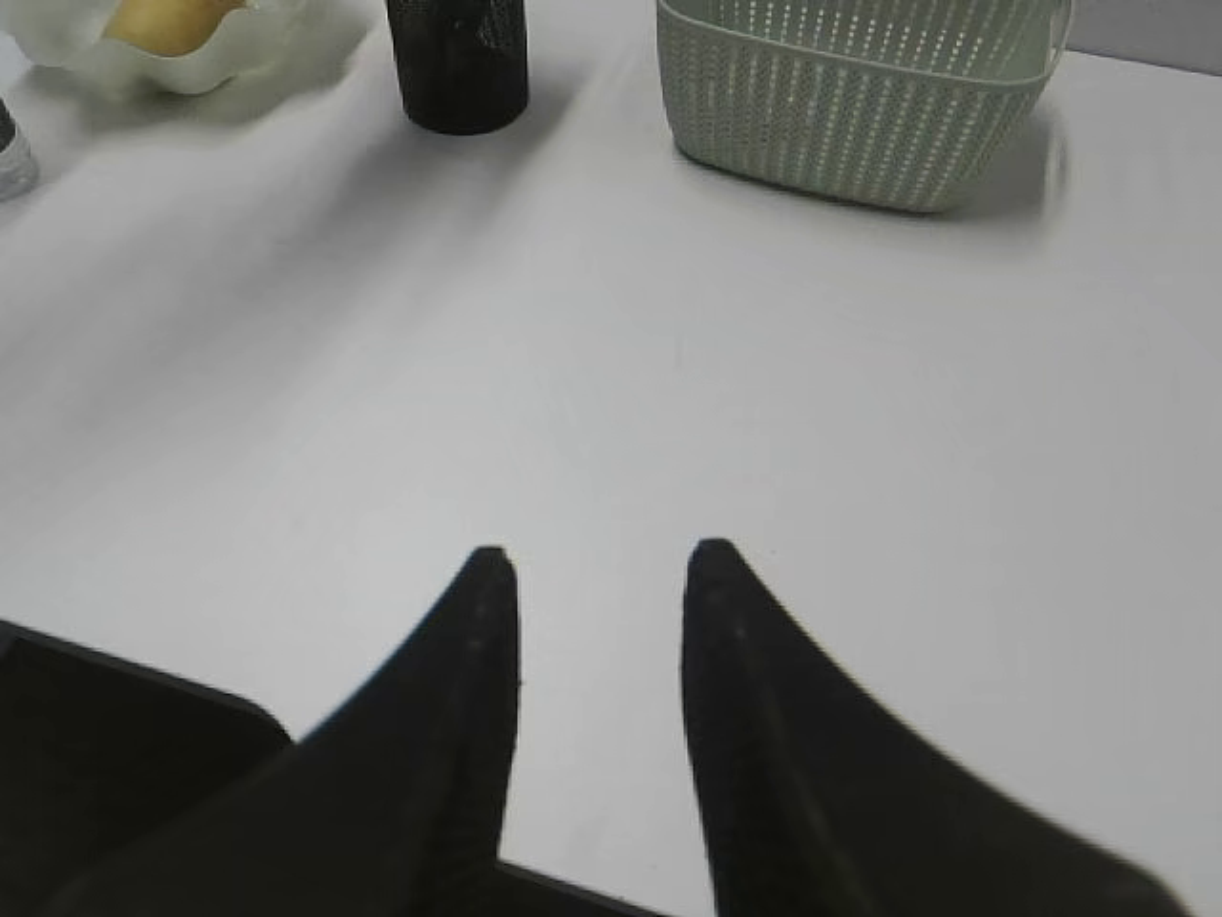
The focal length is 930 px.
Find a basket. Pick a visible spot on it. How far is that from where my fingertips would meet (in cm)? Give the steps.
Where the fingertips would meet: pixel (605, 620), depth ≈ 12.1 cm
Basket: pixel (860, 96), depth ≈ 45.5 cm
Ahead = object depth - fingertip depth = 45.5 - 12.1 = 33.4 cm
Right of the fingertips ≈ 12.0 cm
Down from the fingertips ≈ -18.3 cm
Distance = √(ahead² + right² + down²) = √(33.4² + 12.0² + (-18.3)²) = 39.9 cm
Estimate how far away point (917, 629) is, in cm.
35.9
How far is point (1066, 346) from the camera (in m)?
0.449
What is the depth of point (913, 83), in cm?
44.1
